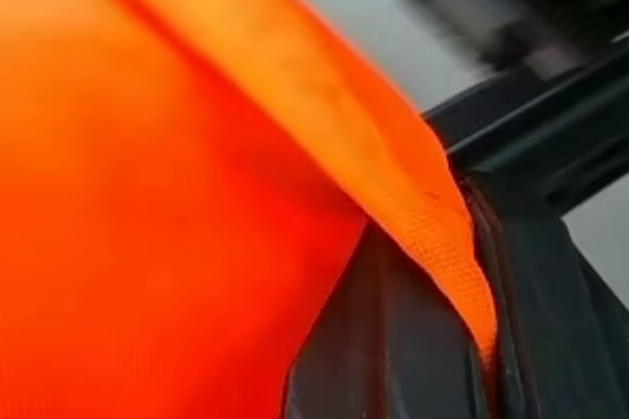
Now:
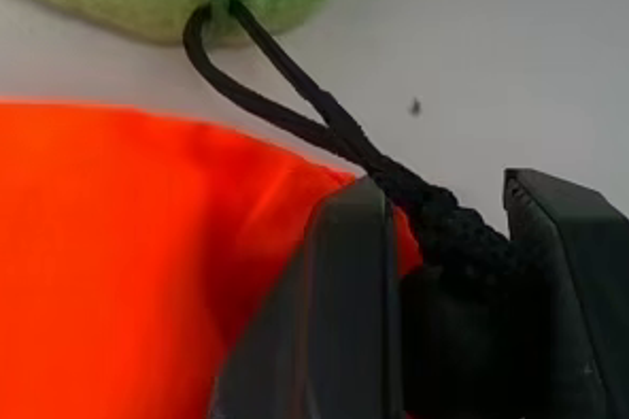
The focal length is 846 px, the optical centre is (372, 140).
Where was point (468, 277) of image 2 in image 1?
moved
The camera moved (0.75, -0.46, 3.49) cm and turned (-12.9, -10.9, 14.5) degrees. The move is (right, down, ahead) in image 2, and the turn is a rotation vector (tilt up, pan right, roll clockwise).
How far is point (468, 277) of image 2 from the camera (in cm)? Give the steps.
In image 1: it moved, so can't triangulate
Estimated depth ≈ 8.2 cm
